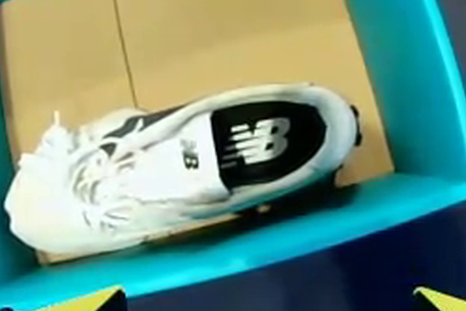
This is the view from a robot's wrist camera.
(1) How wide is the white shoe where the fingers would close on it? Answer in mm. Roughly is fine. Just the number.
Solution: 78
